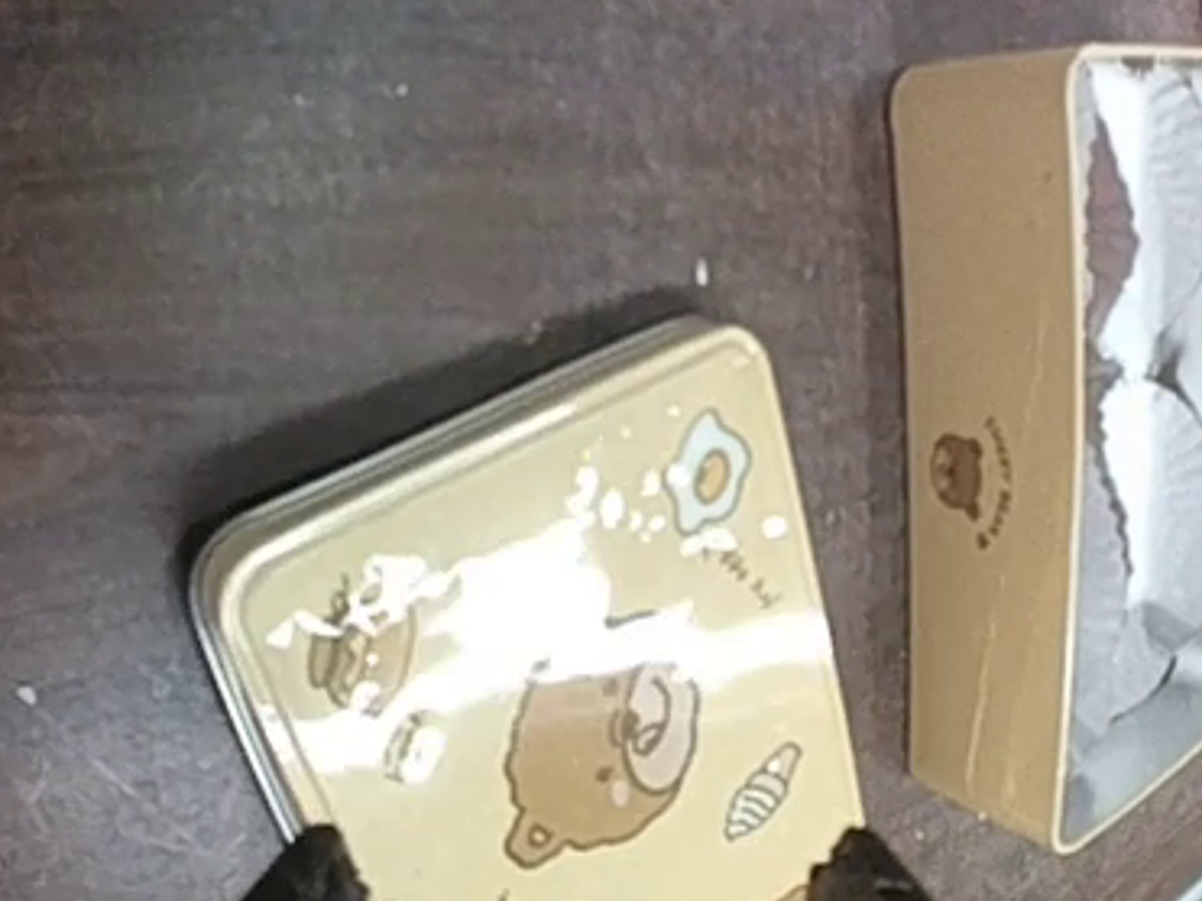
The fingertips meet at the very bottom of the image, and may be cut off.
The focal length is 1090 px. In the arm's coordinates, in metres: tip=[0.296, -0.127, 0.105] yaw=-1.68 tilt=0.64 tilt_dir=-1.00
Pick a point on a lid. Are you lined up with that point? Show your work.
Lid: pixel (552, 704)
Going straight down, the gripper lands at: (322, 626)
Gap right in the picture ≈ 0.044 m
Gap up in the picture ≈ -0.022 m
Picture right, in the arm's axes = (cos(yaw), sin(yaw)) = (cos(-1.68), sin(-1.68)) = (-0.109, -0.994)
Picture up, in the arm's axes = (-sin(yaw), cos(yaw)) = (0.994, -0.109)
Move = gap right · picture right + gap up · picture up = 0.044 · (-0.109, -0.994) + (-0.022) · (0.994, -0.109) = (-0.027, -0.041) m
Goal = tip + move = (0.296, -0.127) + (-0.027, -0.041) = (0.269, -0.168) m
Distance to move = √((-0.027)² + (-0.041)²) = 0.049 m
Lined up (within 0.02 m)? 0.049 ≥ 0.02, so no
